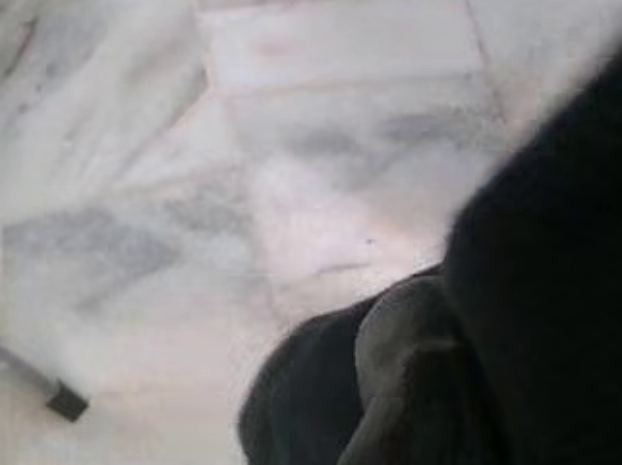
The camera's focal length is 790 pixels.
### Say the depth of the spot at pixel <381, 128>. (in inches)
34.0

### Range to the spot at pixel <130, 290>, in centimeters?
84.0

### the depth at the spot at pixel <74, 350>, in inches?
32.4

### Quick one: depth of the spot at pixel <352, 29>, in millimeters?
919

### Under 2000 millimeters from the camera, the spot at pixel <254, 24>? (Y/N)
Y.

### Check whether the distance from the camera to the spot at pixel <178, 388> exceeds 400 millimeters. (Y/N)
Y.

